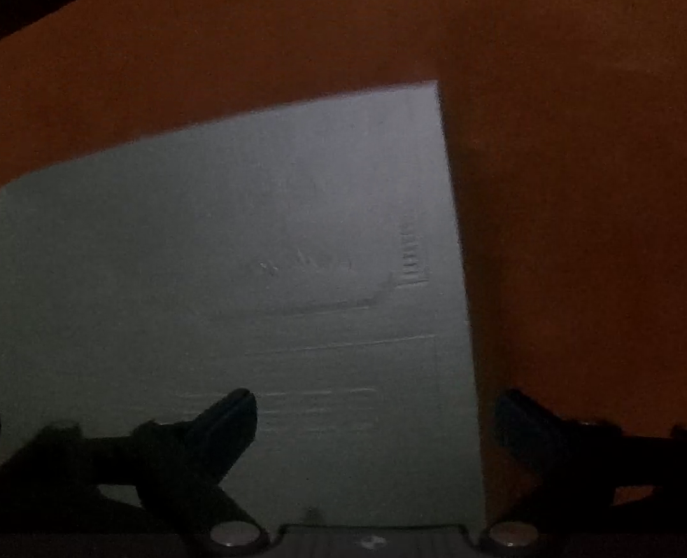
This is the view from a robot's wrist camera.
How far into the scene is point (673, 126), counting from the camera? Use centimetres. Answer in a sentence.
The z-distance from the camera to point (673, 126) is 33.6 centimetres.

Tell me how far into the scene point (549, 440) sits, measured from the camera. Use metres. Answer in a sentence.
Measured from the camera, point (549, 440) is 0.090 metres away.

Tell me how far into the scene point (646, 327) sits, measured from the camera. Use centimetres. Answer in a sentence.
Point (646, 327) lies at roughly 29.2 centimetres from the camera.

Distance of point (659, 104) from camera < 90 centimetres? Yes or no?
Yes

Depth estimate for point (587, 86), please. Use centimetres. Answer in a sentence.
From the lens, point (587, 86) is about 37.3 centimetres away.

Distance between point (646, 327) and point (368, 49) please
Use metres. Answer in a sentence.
As the crow flies, point (646, 327) to point (368, 49) is 0.373 metres.

